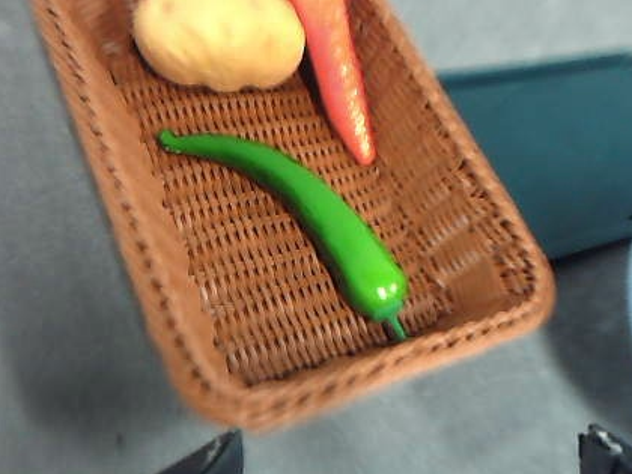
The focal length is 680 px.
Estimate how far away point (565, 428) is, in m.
0.383
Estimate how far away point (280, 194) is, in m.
0.368
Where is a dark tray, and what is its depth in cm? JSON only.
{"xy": [569, 137], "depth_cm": 49.1}
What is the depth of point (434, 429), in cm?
36.0
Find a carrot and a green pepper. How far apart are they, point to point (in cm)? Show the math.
Carrot: at (330, 48), depth ≈ 39.5 cm
Green pepper: at (306, 214), depth ≈ 35.7 cm
Gap across the image ≈ 10.1 cm
Depth gap = 39.5 - 35.7 = 3.8 cm
Total distance = √(gap across the image² + depth gap²) = √(10.1² + 3.8²) = 10.8 cm
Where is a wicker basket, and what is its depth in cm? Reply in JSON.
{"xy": [360, 379], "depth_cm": 29.5}
